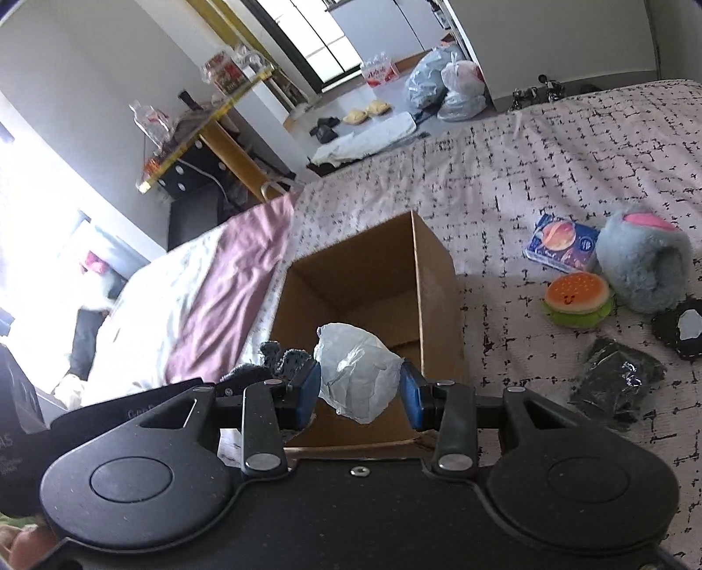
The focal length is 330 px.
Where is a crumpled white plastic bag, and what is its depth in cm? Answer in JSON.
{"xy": [355, 372], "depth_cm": 12.2}
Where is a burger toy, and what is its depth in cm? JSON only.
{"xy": [576, 298], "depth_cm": 21.6}
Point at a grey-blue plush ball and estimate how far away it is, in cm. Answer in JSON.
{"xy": [640, 262], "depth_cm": 17.6}
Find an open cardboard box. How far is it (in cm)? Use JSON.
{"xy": [433, 280], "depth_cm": 24.8}
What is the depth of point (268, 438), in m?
0.065
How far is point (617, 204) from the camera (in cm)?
26.5
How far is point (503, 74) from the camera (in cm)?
108.1
